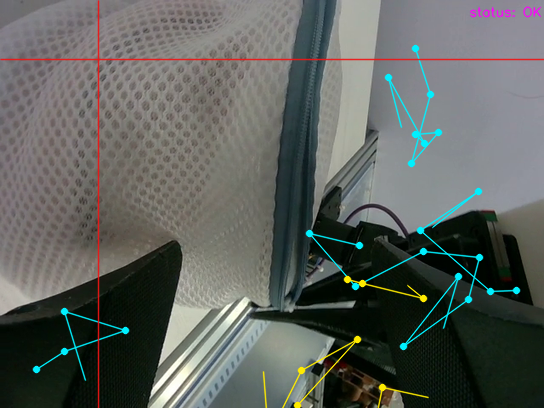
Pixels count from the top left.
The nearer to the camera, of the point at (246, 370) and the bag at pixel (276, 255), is the bag at pixel (276, 255).
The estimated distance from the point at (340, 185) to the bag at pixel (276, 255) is 18.6 inches.
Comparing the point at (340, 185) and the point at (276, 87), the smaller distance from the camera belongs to the point at (276, 87).
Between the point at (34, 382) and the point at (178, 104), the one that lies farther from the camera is the point at (178, 104).
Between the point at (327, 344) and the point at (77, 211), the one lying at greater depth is the point at (327, 344).
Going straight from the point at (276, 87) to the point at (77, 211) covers 3.5 inches.
